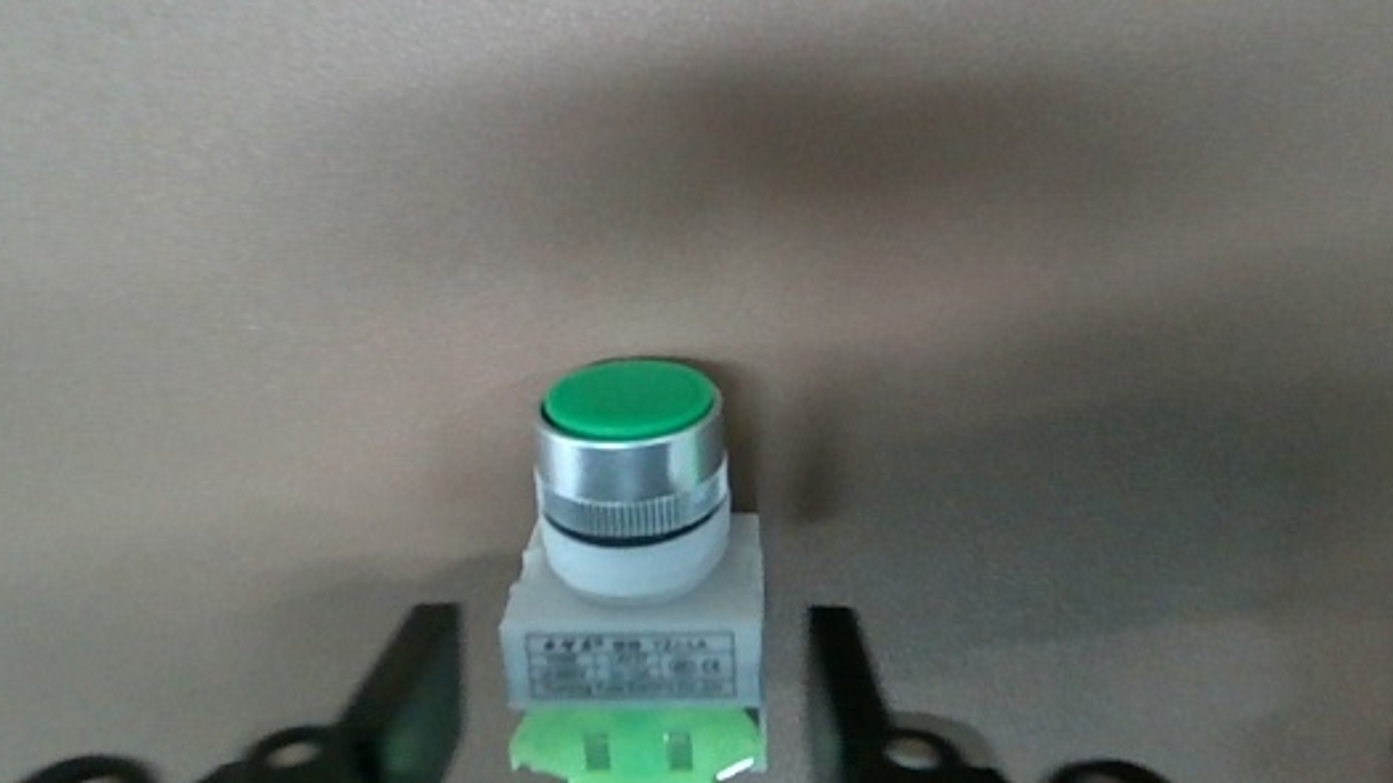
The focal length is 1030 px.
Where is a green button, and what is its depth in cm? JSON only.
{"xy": [630, 399], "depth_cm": 14.7}
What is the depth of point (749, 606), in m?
0.145
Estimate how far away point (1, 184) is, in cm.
15.8
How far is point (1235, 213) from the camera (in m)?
0.153
